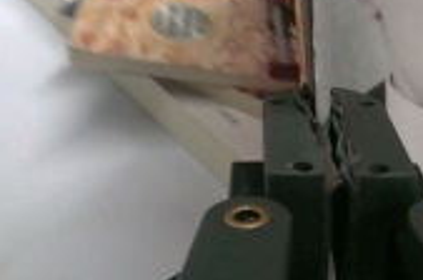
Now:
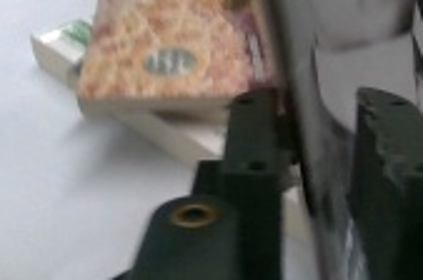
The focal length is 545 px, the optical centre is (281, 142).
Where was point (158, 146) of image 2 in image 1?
[152, 115]
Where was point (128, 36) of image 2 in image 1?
out of view
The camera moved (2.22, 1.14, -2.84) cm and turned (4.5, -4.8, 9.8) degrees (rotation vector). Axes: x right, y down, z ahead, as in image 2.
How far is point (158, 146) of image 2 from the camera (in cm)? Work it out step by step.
Match in image 1: (152, 115)
Lens distortion: small
Corrected for the turn = (152, 115) rotated by (-4.5, 4.8, -9.8) degrees = (200, 176)
Parallax in x = 200 - 158 = 42 px
Pixels from centre = 200 - 281 = -81 px
Depth = (focal length × move right - pixels from centre × move ahead) / parallax = (545 × 2.22 - (-81) × (-2.84)) / 42 = (1209.9 - 230.04) / 42 = 979.86 / 42 = 23.3 cm
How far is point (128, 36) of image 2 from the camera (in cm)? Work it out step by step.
Match in image 1: out of view, so can't triangulate
Depth by eye ≈ 24.7 cm
